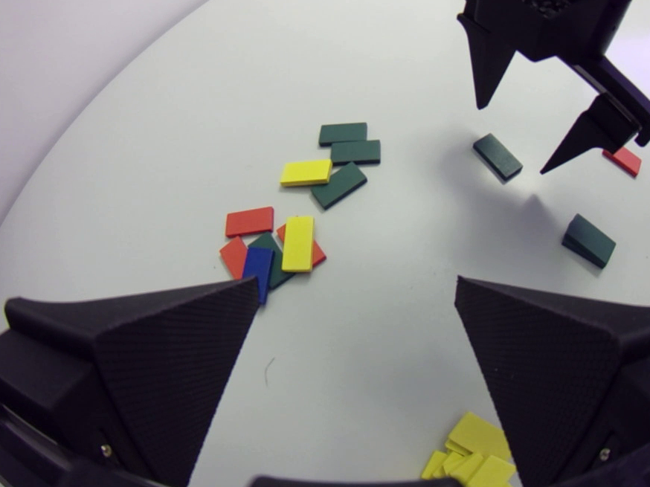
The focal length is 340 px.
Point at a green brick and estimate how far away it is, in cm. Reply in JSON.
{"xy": [348, 179], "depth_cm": 27.0}
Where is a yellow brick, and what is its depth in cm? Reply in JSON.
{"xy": [305, 173], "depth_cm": 27.4}
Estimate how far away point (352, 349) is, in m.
0.211
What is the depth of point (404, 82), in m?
0.323
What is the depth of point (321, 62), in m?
0.360
